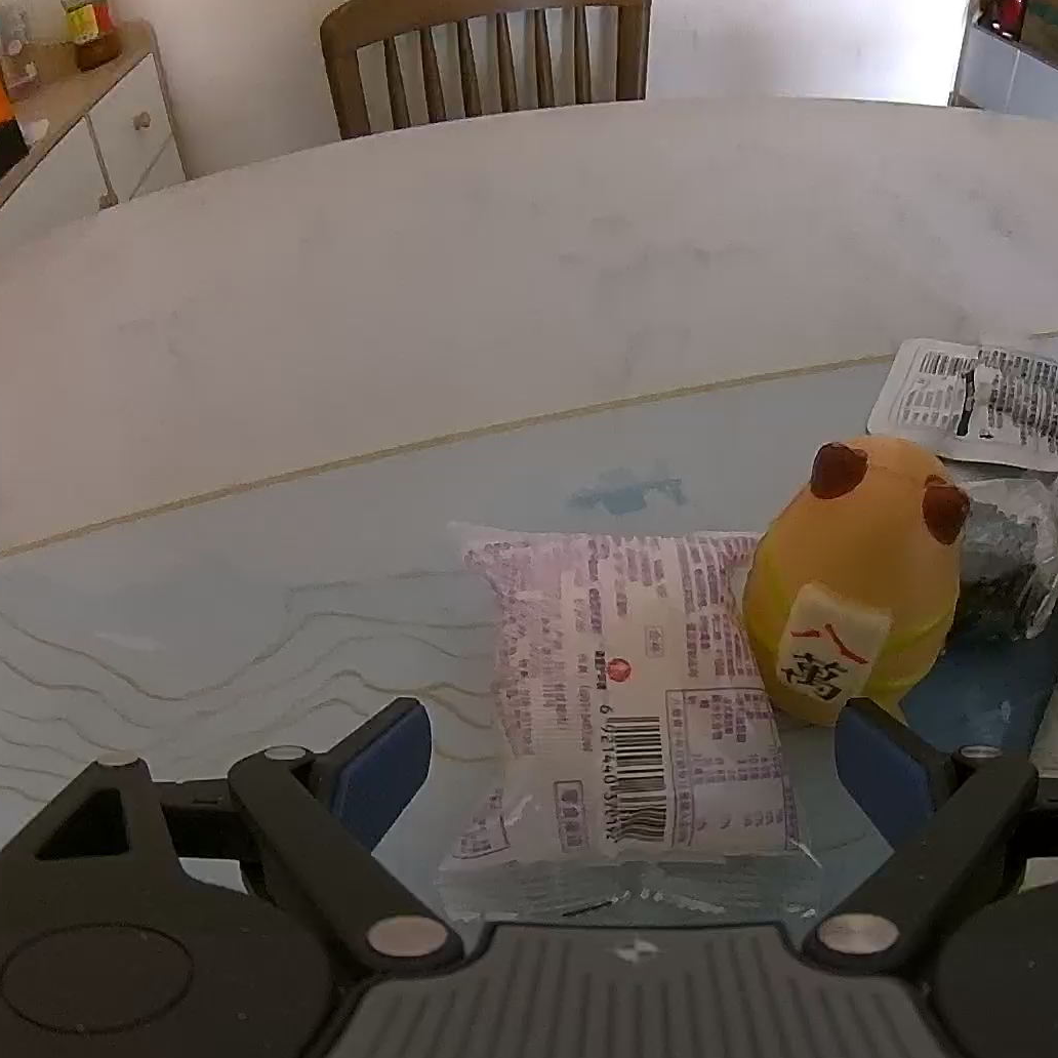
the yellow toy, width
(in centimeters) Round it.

Roughly 4 cm.

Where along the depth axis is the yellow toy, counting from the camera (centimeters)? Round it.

Roughly 14 cm.

